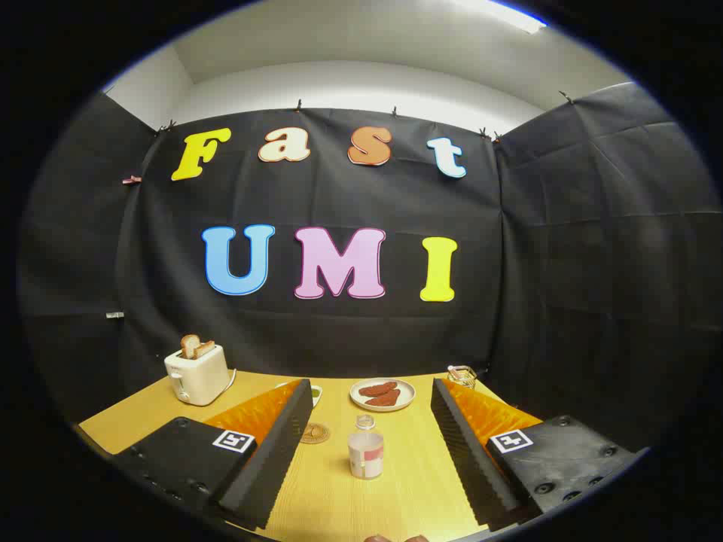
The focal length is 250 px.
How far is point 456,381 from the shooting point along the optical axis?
584 millimetres

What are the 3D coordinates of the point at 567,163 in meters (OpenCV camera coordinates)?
(0.841, -0.535, 0.655)

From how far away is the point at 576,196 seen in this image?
0.643 metres

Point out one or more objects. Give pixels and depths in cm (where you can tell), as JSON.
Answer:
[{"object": "plate", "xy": [383, 394], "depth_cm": 65.4}, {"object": "white toaster", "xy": [197, 373], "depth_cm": 50.4}, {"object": "small clear bottle", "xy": [366, 455]}, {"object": "wooden table", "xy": [341, 500]}, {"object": "round brown coaster", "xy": [314, 433], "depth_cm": 44.0}, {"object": "glass cup", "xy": [461, 375]}]

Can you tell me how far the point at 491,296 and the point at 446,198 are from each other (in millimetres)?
558

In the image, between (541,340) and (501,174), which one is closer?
(541,340)

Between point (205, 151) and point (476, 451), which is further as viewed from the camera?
point (205, 151)

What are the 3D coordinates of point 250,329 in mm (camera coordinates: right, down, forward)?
(-448, 261, 892)

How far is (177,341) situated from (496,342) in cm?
148.8

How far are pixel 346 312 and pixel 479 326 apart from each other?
604 millimetres

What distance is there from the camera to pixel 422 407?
1.848 feet

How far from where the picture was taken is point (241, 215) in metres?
0.916

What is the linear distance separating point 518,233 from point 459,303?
1.545 feet

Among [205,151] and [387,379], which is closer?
[387,379]

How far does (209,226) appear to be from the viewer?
898 mm

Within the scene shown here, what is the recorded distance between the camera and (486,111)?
111.8cm

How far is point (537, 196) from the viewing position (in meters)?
0.847

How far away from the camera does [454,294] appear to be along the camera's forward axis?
99.5 centimetres
